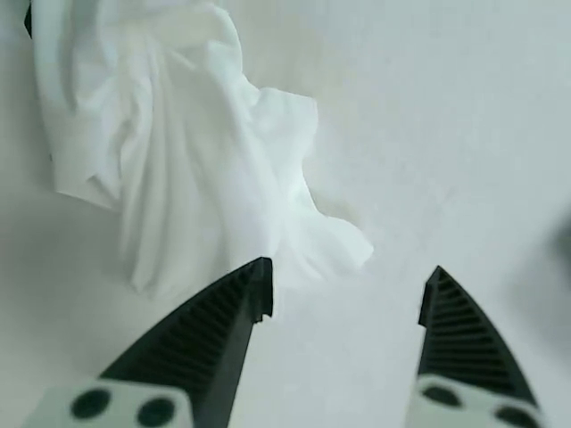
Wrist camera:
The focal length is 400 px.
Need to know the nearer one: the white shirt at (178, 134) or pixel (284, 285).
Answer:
The white shirt at (178, 134) is nearer the lens.
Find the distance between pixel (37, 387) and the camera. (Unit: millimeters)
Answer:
232 mm, roughly.
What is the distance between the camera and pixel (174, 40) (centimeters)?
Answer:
18.8 cm or so.
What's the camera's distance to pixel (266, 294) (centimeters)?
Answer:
Somewhere near 12.7 cm.
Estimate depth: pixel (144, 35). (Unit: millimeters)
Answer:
Pixel (144, 35) sits about 186 mm away.
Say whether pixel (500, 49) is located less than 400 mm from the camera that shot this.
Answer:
Yes
